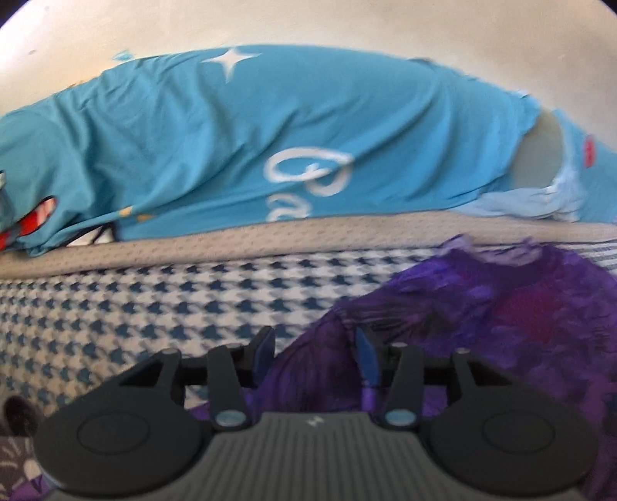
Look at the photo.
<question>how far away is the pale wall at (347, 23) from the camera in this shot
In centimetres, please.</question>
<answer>About 23.7 centimetres.</answer>
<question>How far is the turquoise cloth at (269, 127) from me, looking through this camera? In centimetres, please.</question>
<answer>About 22.3 centimetres.</answer>
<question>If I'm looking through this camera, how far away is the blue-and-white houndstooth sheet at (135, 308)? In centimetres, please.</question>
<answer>About 19.3 centimetres.</answer>
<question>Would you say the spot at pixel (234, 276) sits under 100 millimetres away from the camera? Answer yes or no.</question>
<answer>No.</answer>
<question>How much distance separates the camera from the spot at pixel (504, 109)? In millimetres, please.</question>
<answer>About 246 millimetres.</answer>
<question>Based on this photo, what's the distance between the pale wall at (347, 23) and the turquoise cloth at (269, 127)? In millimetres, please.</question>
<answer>About 174 millimetres.</answer>
